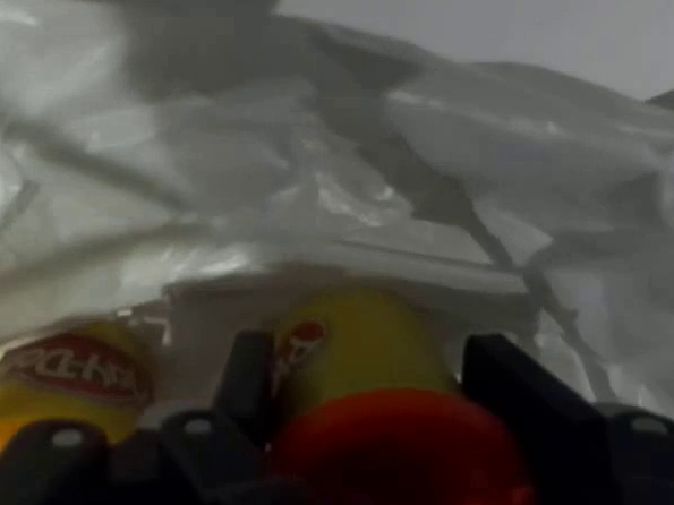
Question: Estimate the distance from the camera to the surface at (237, 78). Reply in plain English.
Answer: Somewhere near 0.147 m.

Question: What distance is the red-lidded yellow can at (365, 351) from the camera at? Reply in plain English.
Answer: The red-lidded yellow can at (365, 351) sits about 0.152 m away.

Question: camera to the surface at (384, 188) distance pls
Reply in plain English.
Answer: 0.164 m from the camera.

Question: Along the viewing direction, how far away is the surface at (95, 236)? Reply in plain English.
Answer: About 0.148 m from the camera.

